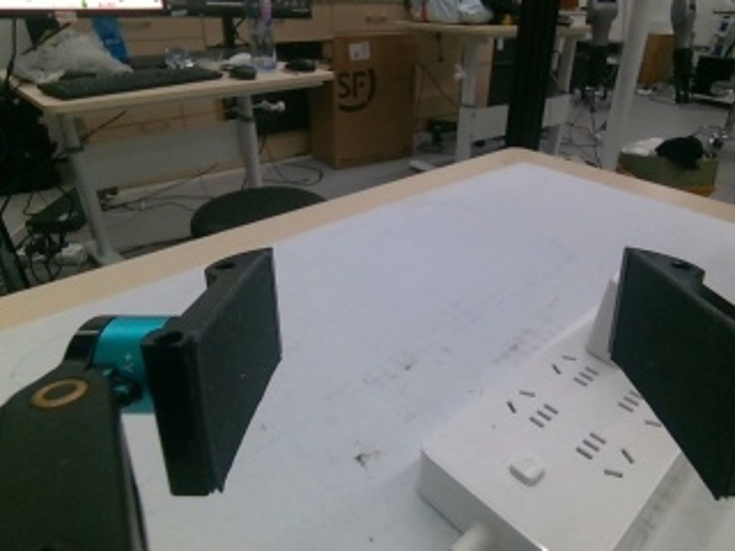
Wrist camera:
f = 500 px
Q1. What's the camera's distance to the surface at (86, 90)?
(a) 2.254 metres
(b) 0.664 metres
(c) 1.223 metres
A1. c

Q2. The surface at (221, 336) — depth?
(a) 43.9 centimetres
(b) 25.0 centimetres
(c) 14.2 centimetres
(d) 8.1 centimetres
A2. d

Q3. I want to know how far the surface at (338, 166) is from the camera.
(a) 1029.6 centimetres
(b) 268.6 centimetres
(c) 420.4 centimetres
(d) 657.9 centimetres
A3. b

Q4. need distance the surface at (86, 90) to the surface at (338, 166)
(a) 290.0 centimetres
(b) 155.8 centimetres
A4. b

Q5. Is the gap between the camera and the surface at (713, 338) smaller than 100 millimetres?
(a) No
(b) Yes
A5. b

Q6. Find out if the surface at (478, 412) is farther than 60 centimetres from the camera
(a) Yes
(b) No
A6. b

